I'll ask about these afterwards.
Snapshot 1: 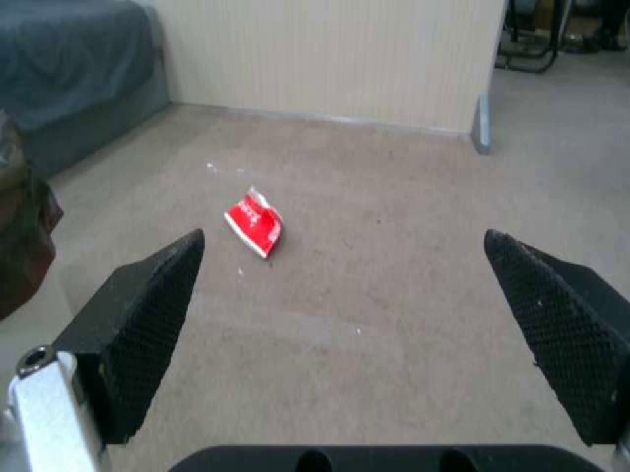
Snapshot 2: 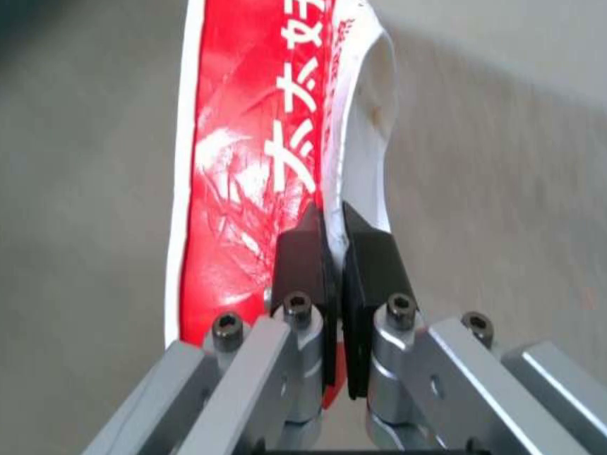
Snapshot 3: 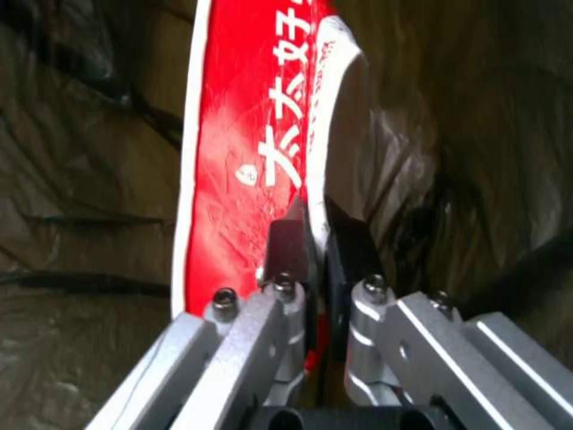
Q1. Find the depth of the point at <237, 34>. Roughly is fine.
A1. roughly 15 cm

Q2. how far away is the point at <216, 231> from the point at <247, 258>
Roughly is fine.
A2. roughly 2 cm

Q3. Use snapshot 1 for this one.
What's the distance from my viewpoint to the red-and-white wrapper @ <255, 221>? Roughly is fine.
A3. roughly 76 cm

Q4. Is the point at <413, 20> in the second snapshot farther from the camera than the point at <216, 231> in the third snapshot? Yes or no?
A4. yes

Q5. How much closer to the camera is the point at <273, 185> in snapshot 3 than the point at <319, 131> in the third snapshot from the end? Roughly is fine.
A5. 109 cm

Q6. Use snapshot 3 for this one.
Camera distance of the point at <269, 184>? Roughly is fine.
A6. roughly 14 cm

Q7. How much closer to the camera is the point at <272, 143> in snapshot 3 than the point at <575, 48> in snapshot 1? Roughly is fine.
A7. 242 cm

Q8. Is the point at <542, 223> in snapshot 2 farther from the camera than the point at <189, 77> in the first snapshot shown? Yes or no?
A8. no

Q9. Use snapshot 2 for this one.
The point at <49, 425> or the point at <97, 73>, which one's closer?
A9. the point at <49, 425>

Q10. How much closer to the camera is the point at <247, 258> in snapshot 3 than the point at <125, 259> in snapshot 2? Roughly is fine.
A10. 36 cm

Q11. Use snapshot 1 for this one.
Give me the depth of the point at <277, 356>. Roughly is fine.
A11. roughly 52 cm

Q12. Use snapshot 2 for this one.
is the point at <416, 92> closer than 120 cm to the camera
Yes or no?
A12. yes

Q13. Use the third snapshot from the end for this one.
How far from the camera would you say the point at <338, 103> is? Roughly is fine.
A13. roughly 131 cm

